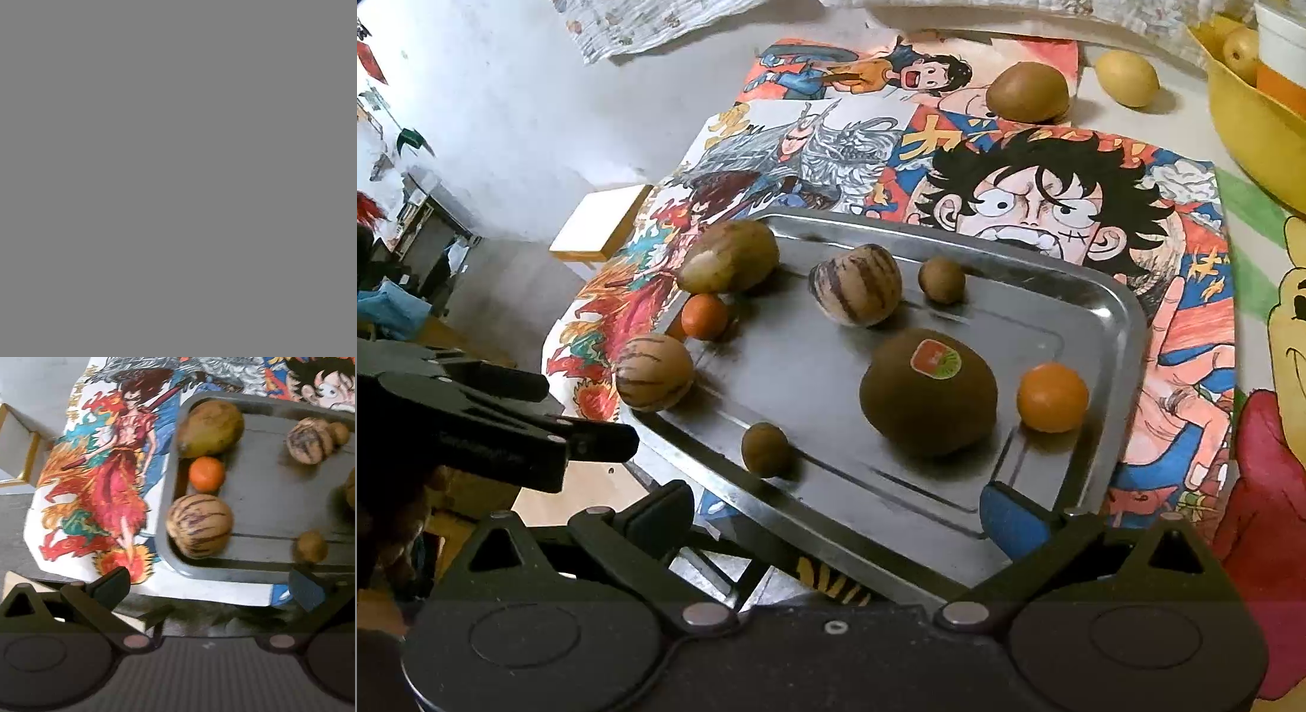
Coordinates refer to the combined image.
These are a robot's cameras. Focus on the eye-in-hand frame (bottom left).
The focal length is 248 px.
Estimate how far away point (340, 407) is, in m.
0.280
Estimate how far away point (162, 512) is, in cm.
22.1
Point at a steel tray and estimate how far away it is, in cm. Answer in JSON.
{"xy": [274, 571], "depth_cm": 21.1}
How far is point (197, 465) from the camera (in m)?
0.222
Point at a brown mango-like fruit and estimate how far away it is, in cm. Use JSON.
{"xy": [212, 427], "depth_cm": 21.1}
